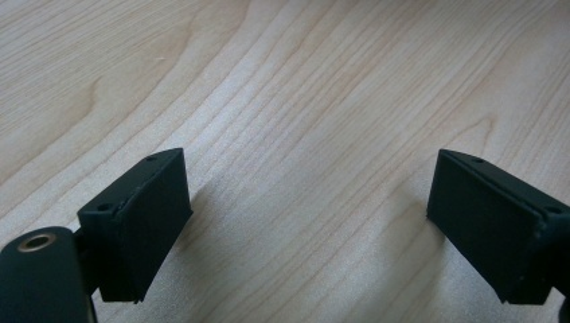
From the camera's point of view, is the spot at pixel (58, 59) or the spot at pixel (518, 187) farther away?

My answer is the spot at pixel (58, 59).

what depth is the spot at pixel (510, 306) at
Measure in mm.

Close to 86 mm.

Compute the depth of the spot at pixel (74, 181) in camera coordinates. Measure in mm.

The depth is 104 mm.

